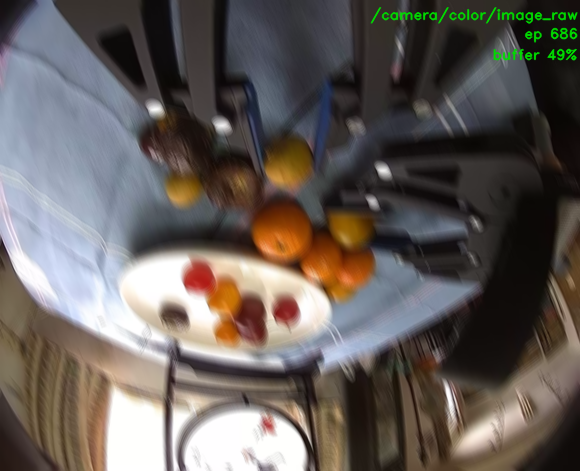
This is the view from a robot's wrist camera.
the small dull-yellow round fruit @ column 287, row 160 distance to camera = 10.7 cm
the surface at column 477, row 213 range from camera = 8.3 cm
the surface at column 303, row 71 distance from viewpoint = 10.8 cm
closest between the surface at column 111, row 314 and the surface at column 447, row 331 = the surface at column 111, row 314
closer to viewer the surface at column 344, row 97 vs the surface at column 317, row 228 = the surface at column 344, row 97
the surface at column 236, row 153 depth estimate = 13.7 cm
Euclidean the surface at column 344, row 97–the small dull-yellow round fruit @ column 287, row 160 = 4.8 cm
